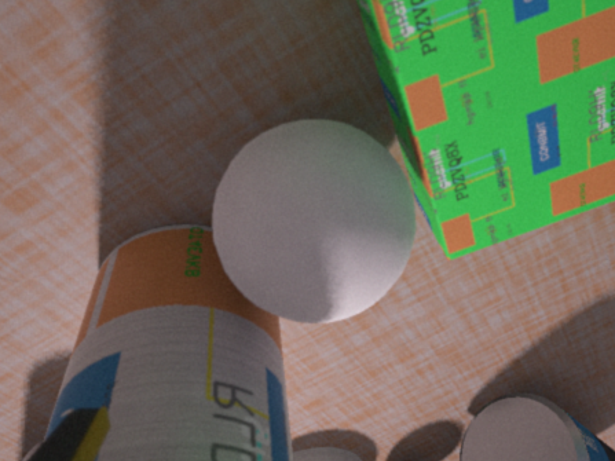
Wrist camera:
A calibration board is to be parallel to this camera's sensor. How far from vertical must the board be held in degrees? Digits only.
52
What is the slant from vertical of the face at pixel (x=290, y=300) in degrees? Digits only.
67
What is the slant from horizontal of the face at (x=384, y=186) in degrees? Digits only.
62
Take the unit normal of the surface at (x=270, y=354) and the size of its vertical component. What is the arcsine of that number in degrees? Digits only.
0
